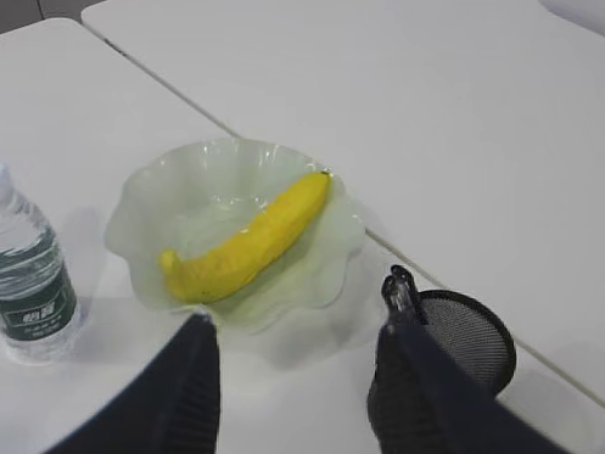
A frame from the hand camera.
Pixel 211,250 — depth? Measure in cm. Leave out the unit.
56.4
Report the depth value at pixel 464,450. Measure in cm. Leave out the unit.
7.3
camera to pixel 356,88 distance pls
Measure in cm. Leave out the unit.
77.1
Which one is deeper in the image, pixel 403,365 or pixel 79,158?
pixel 79,158
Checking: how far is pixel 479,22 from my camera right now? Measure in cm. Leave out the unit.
91.9
